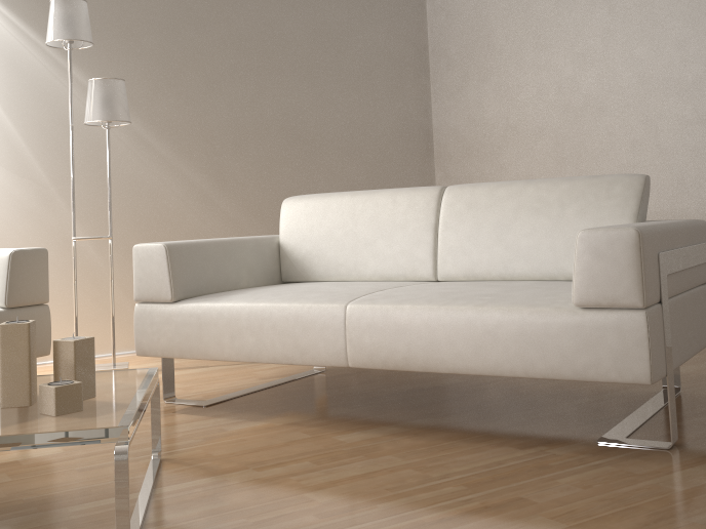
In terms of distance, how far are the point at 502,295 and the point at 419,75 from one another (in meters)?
3.35

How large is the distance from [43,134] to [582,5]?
283 cm

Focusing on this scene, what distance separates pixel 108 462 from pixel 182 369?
1555mm

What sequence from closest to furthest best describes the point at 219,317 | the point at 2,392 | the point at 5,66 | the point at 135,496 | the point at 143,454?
the point at 2,392, the point at 135,496, the point at 143,454, the point at 219,317, the point at 5,66

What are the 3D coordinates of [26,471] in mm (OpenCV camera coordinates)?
(-869, 543, 2478)

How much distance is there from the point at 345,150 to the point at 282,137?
43 centimetres

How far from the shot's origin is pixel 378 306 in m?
2.66

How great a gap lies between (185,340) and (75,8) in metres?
1.73

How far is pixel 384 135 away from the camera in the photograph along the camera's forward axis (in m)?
5.51

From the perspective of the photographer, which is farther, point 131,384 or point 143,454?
point 143,454

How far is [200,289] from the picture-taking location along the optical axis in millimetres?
3194

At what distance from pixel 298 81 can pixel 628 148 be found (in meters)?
1.91

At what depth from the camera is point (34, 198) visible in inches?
173

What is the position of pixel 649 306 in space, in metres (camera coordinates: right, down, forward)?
(0.74, 0.10, 2.27)

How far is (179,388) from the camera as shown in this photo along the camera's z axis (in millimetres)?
3616

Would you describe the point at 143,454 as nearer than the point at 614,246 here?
No

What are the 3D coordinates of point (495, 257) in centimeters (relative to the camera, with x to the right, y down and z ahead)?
(49, -3, 310)

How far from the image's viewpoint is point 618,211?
9.49 feet

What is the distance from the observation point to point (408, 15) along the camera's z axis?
5.60 meters

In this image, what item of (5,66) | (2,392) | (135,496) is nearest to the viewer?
(2,392)

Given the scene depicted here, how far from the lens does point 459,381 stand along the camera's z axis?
3.47m

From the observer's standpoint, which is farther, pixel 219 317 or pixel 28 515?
pixel 219 317

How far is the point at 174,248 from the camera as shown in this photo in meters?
3.12
